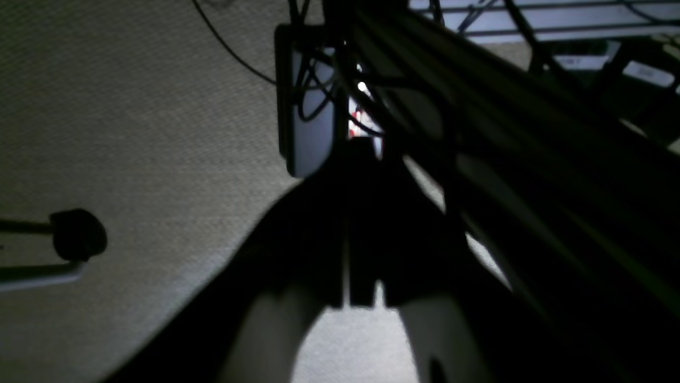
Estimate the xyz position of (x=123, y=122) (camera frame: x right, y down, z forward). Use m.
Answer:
(-0.320, -0.103, 0.607)

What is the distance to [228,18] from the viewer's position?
54.7 cm

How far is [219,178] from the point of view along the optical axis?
2.186ft

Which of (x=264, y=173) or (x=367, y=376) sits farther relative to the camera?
(x=367, y=376)

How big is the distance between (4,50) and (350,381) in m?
0.939

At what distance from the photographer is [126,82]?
0.579 meters

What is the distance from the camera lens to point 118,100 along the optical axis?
591 mm

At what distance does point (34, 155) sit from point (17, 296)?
0.313 metres

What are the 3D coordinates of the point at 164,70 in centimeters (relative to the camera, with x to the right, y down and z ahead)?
(-24.7, -17.1, 57.5)

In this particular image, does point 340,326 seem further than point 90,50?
Yes

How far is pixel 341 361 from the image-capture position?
3.131 feet

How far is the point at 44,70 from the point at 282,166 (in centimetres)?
34.7

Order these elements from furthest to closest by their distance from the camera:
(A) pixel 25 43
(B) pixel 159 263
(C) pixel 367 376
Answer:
(C) pixel 367 376, (B) pixel 159 263, (A) pixel 25 43

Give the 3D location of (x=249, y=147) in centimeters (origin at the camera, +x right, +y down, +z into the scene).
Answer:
(-14.5, -6.9, 64.4)

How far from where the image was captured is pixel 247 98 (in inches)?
23.73

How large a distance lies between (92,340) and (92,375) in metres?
0.116

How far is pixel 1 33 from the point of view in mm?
541

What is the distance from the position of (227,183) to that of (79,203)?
0.241m

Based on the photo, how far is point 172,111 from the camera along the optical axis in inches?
23.80

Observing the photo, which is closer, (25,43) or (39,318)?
(25,43)

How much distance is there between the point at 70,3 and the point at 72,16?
15 mm

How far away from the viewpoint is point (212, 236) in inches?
28.44

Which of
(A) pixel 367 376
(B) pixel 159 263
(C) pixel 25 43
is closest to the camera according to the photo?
(C) pixel 25 43
